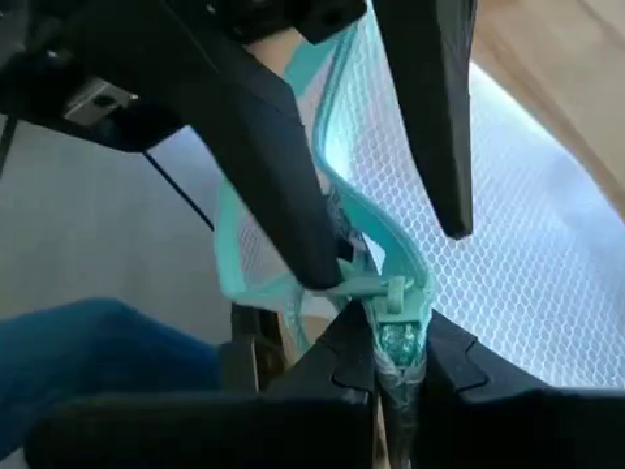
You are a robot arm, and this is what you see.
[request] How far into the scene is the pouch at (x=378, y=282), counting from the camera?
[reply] 3.7 inches
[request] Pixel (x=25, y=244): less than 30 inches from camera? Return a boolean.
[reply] false
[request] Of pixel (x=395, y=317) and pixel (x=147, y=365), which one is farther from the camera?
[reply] pixel (x=147, y=365)
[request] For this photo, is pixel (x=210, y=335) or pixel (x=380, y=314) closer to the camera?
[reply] pixel (x=380, y=314)
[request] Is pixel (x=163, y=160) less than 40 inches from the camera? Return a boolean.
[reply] false
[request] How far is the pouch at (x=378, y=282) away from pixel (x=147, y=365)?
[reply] 25.0 inches
